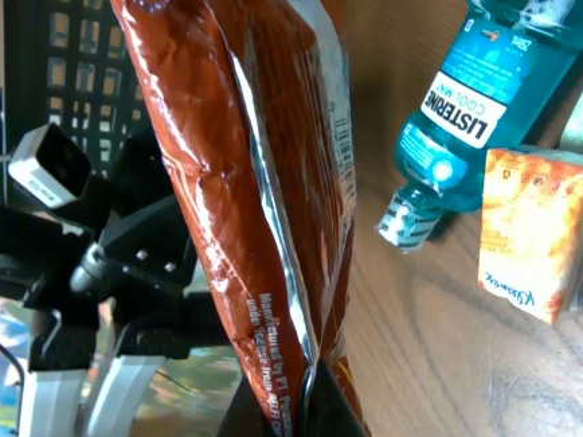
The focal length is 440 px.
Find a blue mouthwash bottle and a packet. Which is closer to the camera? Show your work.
Blue mouthwash bottle: at (521, 39), depth ~ 20.5 cm
Packet: at (552, 188), depth ~ 17.9 cm
Depths: 17.9 < 20.5
Closer to the camera: packet
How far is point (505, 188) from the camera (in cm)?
20.0
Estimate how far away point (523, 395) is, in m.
0.232
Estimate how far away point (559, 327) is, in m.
0.217
